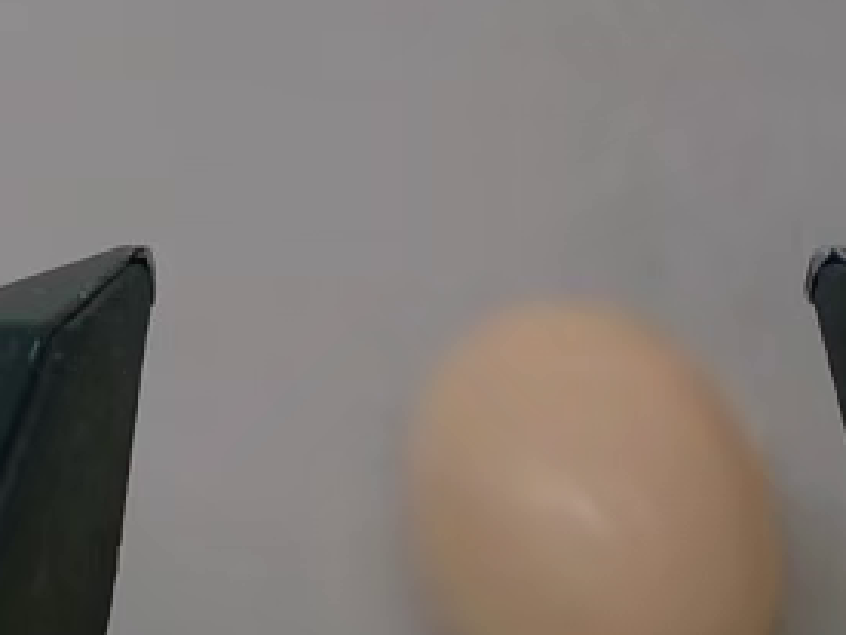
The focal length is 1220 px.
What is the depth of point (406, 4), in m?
0.231
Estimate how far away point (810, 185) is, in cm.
18.7
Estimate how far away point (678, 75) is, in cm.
20.8
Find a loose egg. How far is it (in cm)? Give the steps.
Location: (593, 513)
Opposite edges: (406, 521), (780, 521)
Span in pixels = 780 - 406 = 374 px
Actual span ~ 4.0 cm
Distance from the camera = focal length * actual span / span in pixels = 1220 * 4.0 / 374 = 13.0 cm
